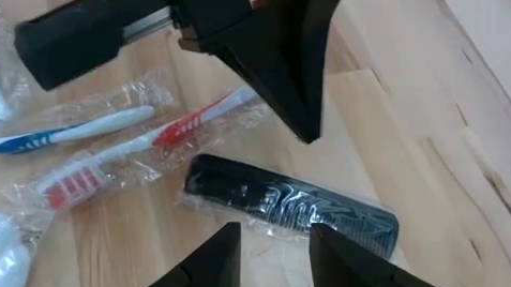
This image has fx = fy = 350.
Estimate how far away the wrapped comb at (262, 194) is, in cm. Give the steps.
Physical size: about 13.0 cm
Opposite edges: (187, 170), (398, 237)
Size in pixels = sqrt((398 - 187)^2 + (237 - 170)^2) = 221 px
Depth = focal length * physical size / size in pixels = 350 * 13.0 / 221 = 20.6 cm
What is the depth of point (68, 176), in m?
0.193
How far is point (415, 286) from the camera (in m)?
0.066
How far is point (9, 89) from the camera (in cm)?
21.4
